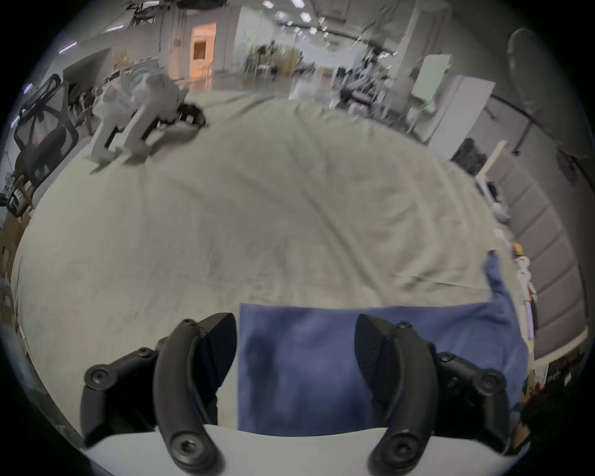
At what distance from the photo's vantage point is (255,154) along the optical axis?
0.953ft

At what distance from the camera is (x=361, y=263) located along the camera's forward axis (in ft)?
0.655

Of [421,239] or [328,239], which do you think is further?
[421,239]

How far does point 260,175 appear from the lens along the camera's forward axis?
25.6cm

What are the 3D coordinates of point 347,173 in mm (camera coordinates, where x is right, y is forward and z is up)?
(95, 310, 124)

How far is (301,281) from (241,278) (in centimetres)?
6.0

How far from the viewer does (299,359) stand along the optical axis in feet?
0.410

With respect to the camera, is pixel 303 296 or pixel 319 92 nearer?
pixel 303 296

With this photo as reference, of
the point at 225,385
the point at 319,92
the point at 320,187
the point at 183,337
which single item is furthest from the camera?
the point at 319,92

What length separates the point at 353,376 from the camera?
12.0 cm

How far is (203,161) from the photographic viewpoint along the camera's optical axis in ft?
0.846

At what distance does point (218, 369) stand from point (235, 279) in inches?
3.84

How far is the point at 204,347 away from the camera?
2.55 inches

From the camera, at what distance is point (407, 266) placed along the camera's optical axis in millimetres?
213

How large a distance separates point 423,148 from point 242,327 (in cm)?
97.8

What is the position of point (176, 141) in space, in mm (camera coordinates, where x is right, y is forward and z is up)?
(-271, 292, 218)

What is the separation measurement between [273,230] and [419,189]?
14.84 inches

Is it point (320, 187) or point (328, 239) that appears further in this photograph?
point (320, 187)

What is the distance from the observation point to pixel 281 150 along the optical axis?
0.314 metres

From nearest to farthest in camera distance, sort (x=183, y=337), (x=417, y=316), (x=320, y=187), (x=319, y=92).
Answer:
(x=183, y=337)
(x=417, y=316)
(x=320, y=187)
(x=319, y=92)

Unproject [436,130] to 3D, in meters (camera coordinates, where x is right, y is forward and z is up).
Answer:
(2.503, 2.119, 1.954)

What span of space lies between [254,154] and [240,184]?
9.2 cm

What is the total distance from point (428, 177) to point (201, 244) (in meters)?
0.601
